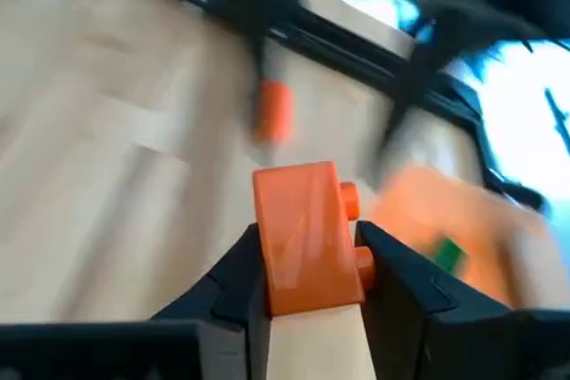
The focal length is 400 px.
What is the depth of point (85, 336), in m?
0.04
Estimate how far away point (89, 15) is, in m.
0.40
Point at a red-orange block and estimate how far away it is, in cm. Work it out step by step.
Position in the image: (303, 235)
Edges: (305, 164), (324, 308)
Apparent span = √((324 - 305)² + (308 - 164)²) = 145 px
Real span ≈ 3.3 cm
Distance from the camera = focal length · real span / apparent span = 400 · 3.3 / 145 = 9.1 cm
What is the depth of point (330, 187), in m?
0.09
